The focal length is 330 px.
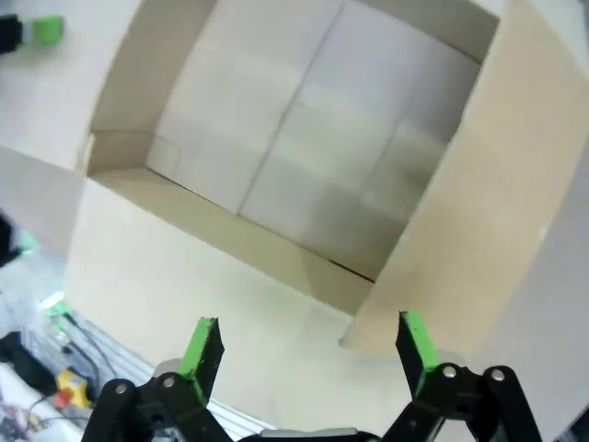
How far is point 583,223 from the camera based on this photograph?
280 millimetres

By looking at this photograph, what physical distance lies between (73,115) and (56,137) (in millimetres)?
24

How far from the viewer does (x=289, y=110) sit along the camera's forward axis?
29.7cm

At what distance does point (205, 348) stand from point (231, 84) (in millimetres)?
259

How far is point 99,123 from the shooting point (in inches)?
9.16

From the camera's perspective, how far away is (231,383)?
0.261 metres

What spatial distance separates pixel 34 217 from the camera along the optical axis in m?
0.375

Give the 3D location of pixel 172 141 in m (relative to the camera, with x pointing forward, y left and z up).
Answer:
(0.319, 0.125, 0.088)

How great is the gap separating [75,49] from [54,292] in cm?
49.7

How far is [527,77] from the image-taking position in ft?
0.472

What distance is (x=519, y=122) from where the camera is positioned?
15.4cm

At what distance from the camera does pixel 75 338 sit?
584 mm

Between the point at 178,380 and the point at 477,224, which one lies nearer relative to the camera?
the point at 178,380

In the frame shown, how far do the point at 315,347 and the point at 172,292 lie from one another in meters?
0.120

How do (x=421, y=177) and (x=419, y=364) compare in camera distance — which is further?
(x=421, y=177)

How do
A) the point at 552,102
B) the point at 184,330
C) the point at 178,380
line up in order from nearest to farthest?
the point at 178,380 → the point at 552,102 → the point at 184,330

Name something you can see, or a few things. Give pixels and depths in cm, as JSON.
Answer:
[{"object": "box", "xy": [304, 129], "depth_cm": 30.0}]

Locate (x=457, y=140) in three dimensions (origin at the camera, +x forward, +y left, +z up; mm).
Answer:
(151, -82, 44)
